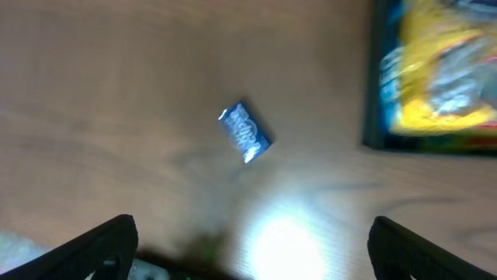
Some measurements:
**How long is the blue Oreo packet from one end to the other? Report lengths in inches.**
3.0 in.

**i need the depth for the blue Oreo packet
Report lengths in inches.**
13.5 in.

